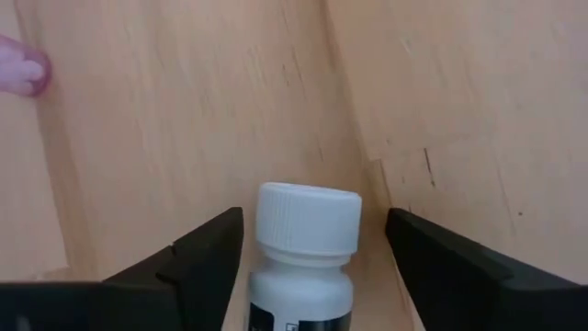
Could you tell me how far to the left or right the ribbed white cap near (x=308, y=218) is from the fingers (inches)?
0.2 inches left.
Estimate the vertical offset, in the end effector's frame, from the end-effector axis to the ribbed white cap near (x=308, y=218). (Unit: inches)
0.5 inches up.
